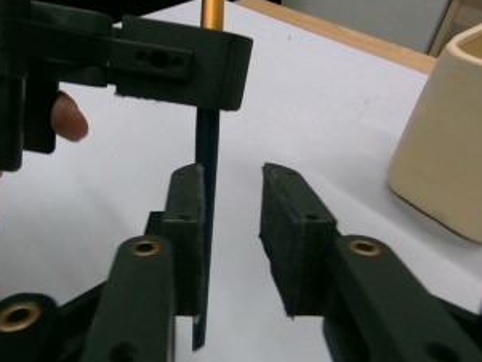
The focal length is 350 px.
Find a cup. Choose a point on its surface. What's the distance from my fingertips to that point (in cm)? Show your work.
Where the fingertips would meet: pixel (230, 197), depth ≈ 11.2 cm
Cup: pixel (466, 165), depth ≈ 19.5 cm
Forward = object depth − fingertip depth = 19.5 − 11.2 = 8.3 cm
Right of the fingertips ≈ 14.1 cm
Down from the fingertips ≈ -1.2 cm
Straight-line distance = √(forward² + right² + down²) = √(8.3² + 14.1² + (-1.2)²) = 16.4 cm
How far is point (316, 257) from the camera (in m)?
0.074
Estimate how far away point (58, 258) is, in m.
0.221
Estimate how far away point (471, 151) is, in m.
0.190
